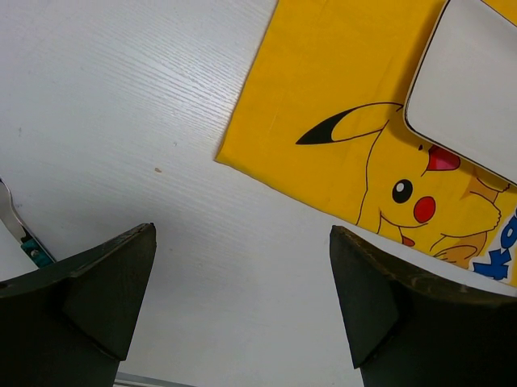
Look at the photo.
- sideways offset the yellow cloth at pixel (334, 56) vs gripper
Answer in metres.
= right: 0.088
- how far is the yellow cloth in front of gripper along the direction its pointing
Answer in metres.
= 0.235
